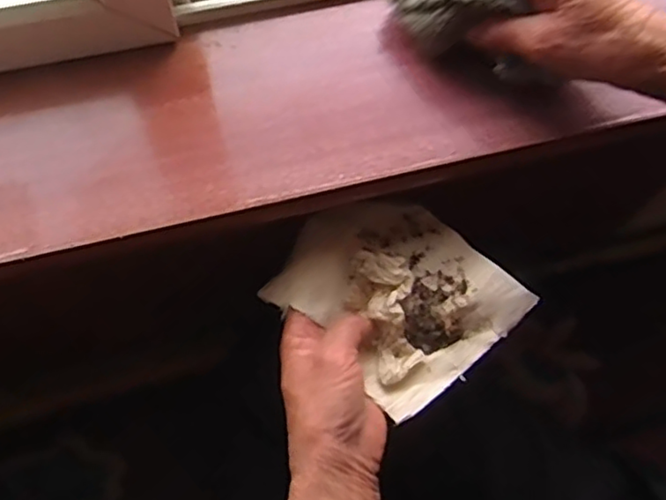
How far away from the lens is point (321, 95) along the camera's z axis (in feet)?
1.287

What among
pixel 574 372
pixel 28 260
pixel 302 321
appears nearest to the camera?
pixel 28 260

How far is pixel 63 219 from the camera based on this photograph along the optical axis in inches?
13.95

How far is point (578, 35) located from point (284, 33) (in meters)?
0.174

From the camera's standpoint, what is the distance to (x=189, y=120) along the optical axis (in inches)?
15.07

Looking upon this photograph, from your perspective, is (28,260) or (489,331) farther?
(489,331)

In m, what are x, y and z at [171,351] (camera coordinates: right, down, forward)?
(-0.159, 0.100, 0.637)

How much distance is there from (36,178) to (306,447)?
210 millimetres

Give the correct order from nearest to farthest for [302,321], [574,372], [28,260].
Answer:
1. [28,260]
2. [302,321]
3. [574,372]

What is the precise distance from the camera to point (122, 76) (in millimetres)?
390

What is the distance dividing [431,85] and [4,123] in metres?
0.251

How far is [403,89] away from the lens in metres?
0.393

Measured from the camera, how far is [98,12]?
1.201 ft

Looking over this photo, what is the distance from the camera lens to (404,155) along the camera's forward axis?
376 millimetres

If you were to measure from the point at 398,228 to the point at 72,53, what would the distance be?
0.223m

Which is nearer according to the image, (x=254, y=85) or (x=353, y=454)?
(x=353, y=454)

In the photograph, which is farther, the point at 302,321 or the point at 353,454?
the point at 302,321

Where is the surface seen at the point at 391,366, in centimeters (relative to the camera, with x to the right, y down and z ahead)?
(3.5, 7.0, 39.1)

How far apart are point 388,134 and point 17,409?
438 mm

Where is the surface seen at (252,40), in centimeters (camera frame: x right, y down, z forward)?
(-5.0, -13.0, 40.4)

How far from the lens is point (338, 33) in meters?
0.407

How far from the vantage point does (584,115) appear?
1.288 feet

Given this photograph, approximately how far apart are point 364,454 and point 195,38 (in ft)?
0.875
